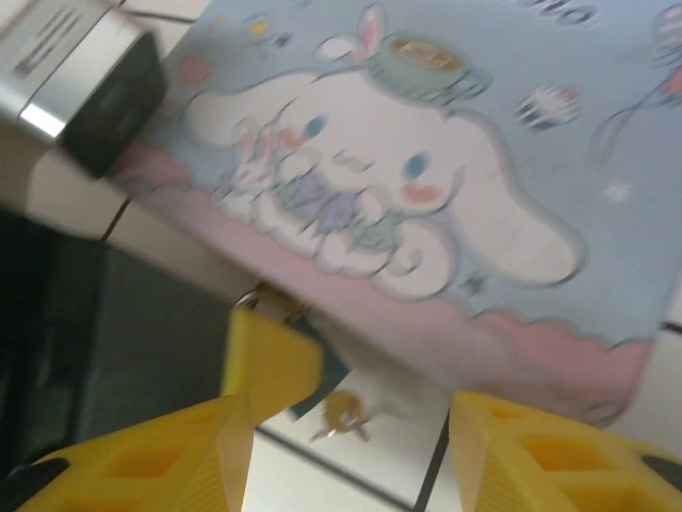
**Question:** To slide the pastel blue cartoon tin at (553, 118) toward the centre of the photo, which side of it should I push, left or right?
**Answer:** Right.

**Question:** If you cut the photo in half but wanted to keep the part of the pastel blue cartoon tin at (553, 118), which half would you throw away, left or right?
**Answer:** Left.

